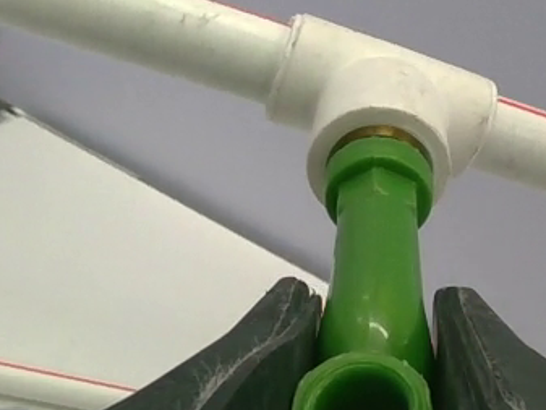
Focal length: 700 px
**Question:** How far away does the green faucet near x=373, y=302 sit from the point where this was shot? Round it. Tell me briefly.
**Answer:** The distance between the lens and the green faucet near x=373, y=302 is 13 cm.

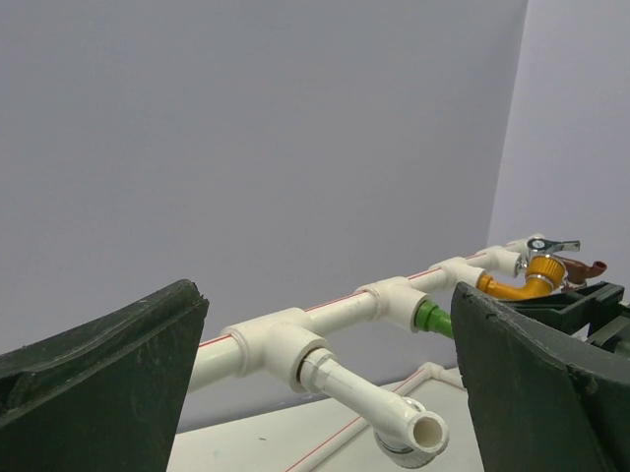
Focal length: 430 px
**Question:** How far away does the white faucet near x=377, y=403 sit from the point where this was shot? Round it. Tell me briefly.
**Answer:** The distance between the lens and the white faucet near x=377, y=403 is 23 cm.

